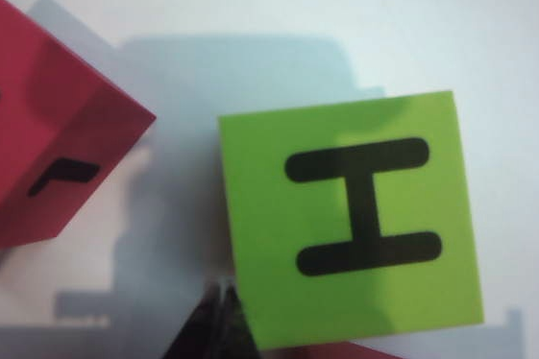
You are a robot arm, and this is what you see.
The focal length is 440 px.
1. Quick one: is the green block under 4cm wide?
No.
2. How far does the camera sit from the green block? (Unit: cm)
It's about 9.5cm away.
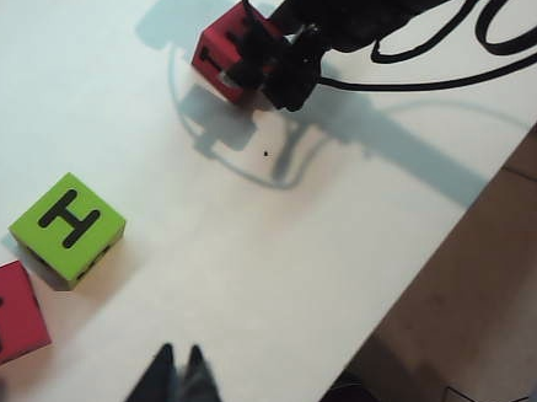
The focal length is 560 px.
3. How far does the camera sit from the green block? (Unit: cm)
It's about 35.4cm away.
